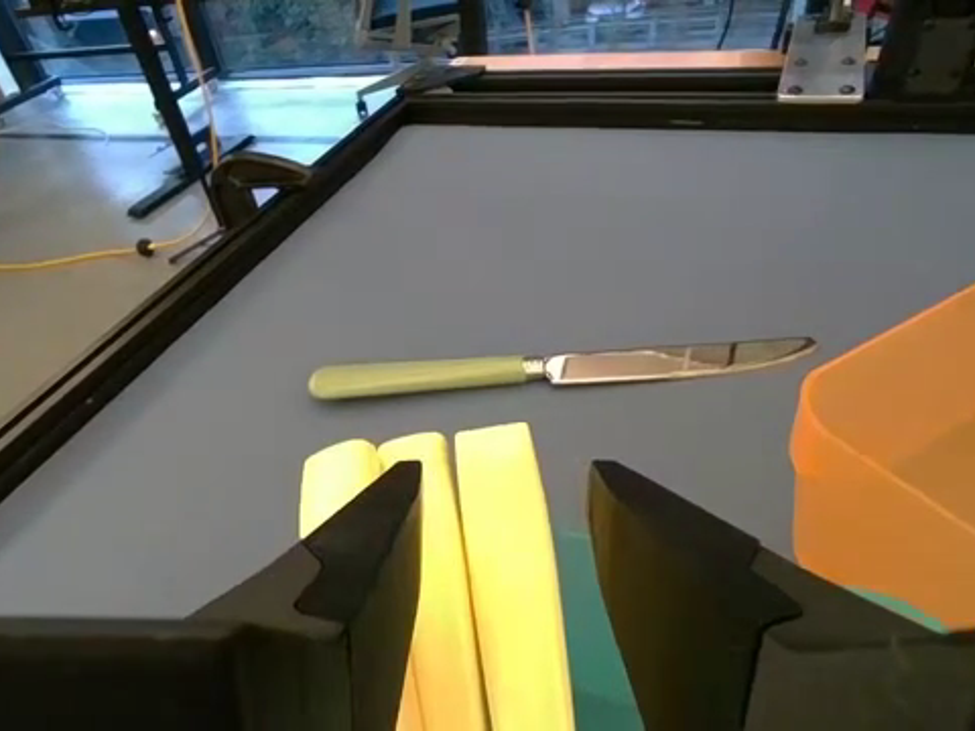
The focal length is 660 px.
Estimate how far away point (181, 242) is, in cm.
236.2
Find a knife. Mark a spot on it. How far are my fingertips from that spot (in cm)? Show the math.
Where the fingertips would meet: pixel (504, 487), depth ≈ 11.0 cm
Knife: pixel (713, 358), depth ≈ 27.7 cm
Ahead = object depth - fingertip depth = 27.7 - 11.0 = 16.7 cm
Right of the fingertips ≈ 10.4 cm
Down from the fingertips ≈ -2.5 cm
Distance = √(ahead² + right² + down²) = √(16.7² + 10.4² + (-2.5)²) = 19.8 cm
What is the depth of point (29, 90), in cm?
368.4
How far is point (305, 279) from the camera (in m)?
0.38
